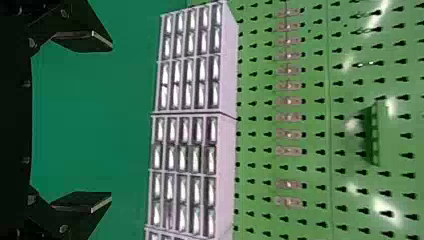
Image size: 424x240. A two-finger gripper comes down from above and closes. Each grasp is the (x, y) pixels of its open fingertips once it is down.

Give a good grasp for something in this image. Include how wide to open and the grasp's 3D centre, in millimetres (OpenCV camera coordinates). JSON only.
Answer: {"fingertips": [[362, 146], [394, 126]], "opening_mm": 86, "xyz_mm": [412, 36, 533]}

